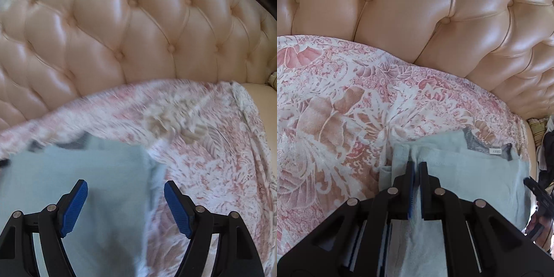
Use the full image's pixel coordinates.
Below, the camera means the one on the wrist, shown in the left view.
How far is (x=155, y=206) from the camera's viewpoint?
0.441 ft

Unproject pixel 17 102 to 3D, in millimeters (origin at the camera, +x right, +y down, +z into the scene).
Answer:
(-407, -135, 293)

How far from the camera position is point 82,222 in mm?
120

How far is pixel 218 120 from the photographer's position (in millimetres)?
202

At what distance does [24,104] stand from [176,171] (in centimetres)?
48.3

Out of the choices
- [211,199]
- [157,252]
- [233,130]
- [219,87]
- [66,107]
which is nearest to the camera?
[157,252]

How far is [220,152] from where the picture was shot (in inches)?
6.49

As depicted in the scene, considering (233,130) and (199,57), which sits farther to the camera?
(199,57)

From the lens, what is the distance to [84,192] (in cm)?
10.3

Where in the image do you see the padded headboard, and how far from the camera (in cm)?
(106, 53), 26.0 cm

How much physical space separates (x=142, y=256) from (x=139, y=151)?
0.438 feet

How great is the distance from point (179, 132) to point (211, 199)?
10.7 cm

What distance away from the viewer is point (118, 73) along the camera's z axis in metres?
0.309

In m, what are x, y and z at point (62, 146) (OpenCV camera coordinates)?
(-0.136, 0.014, 0.209)

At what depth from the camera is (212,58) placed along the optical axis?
0.893ft

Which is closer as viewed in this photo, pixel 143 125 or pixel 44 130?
pixel 143 125

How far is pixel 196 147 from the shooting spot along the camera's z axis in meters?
0.174

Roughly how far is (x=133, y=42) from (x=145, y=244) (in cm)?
36.4
